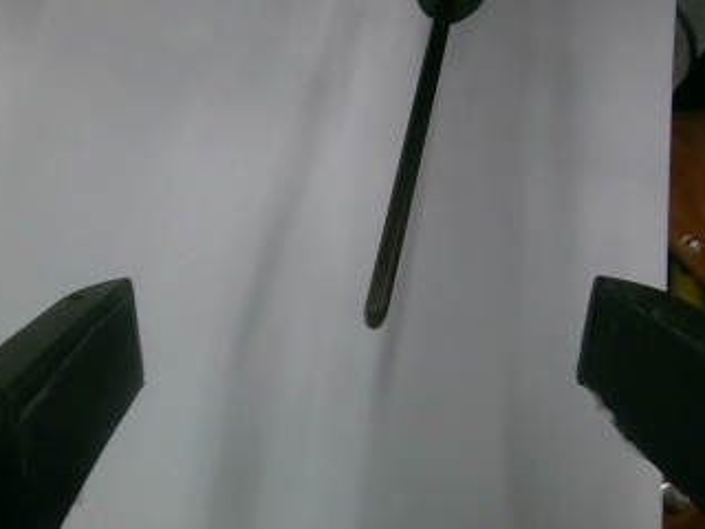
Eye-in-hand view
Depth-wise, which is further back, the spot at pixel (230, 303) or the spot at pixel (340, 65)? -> the spot at pixel (340, 65)
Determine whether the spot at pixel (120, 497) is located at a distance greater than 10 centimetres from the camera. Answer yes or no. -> yes
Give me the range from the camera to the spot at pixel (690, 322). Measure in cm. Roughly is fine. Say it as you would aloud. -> eight centimetres
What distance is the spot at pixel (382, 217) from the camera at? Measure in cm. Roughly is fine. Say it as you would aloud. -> nineteen centimetres
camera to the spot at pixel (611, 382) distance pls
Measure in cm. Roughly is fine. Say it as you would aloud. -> nine centimetres
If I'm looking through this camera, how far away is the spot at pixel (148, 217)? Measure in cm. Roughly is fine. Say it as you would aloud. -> seventeen centimetres
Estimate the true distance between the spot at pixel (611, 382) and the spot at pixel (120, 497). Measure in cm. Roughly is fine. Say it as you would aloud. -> fifteen centimetres
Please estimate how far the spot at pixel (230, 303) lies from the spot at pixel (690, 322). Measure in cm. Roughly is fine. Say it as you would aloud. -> thirteen centimetres
